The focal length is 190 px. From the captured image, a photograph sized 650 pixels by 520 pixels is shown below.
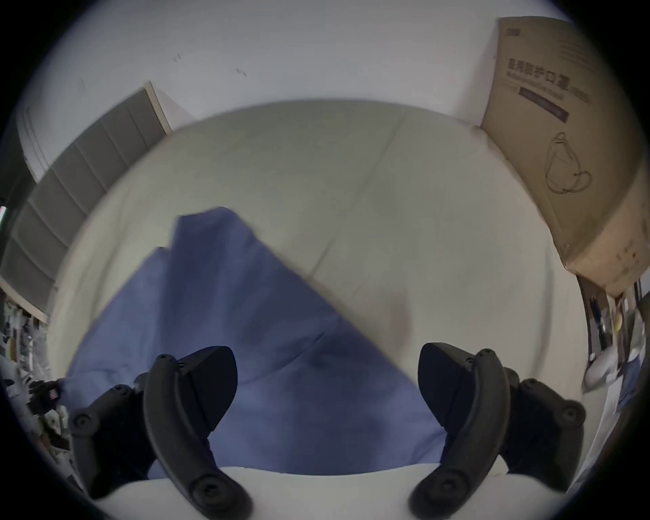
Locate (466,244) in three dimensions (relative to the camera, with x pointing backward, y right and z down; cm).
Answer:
(-18.3, 16.3, -1.8)

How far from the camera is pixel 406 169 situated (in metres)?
0.259

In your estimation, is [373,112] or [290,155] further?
[373,112]

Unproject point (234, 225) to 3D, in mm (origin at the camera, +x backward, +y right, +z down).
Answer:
(-215, -110, -42)

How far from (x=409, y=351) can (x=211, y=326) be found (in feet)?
0.567

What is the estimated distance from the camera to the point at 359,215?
211mm

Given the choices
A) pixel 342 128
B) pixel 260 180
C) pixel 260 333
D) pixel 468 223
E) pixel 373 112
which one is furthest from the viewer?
pixel 373 112

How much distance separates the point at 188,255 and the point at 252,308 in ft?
0.381

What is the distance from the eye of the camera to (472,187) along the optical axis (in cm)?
23.7

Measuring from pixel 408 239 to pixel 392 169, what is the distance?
0.135 m

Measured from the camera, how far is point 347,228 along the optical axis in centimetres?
20.1

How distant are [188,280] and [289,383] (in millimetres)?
150

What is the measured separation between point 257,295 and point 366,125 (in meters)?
0.417

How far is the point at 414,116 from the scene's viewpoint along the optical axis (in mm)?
411

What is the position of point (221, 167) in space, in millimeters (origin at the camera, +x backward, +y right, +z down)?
(-301, -194, -174)

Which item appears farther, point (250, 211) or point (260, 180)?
point (260, 180)

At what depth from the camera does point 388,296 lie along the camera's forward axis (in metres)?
0.159

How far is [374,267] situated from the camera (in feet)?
0.575

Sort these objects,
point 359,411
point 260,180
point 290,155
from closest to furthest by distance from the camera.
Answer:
point 359,411 → point 260,180 → point 290,155

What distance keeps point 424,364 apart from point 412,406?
2.75 inches

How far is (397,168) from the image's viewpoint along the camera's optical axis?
260 millimetres

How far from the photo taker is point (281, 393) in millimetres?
122
